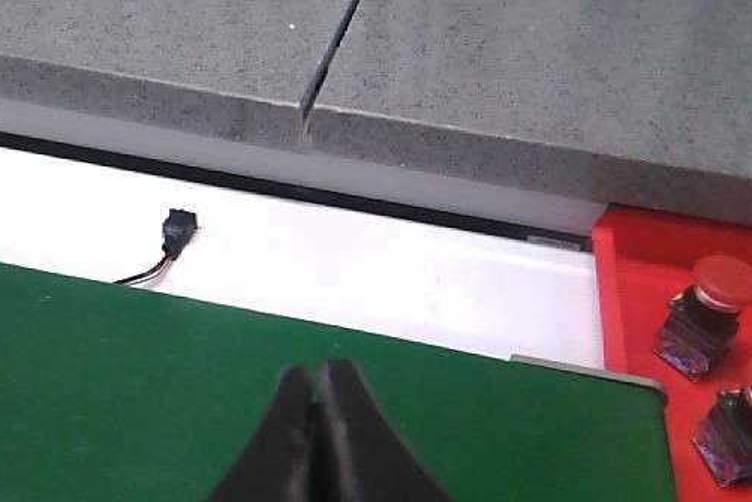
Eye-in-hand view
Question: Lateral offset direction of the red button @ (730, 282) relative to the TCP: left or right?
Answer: right

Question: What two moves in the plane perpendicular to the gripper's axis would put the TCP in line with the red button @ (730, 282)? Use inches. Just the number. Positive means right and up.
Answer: [9.2, -4.3]

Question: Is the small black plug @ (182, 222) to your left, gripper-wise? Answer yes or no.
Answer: yes

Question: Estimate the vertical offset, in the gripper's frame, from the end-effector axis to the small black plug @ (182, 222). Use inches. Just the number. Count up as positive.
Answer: -4.7

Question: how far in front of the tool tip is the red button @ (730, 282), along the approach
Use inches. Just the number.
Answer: 11.3

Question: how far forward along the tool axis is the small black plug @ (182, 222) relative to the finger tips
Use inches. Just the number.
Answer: 15.9

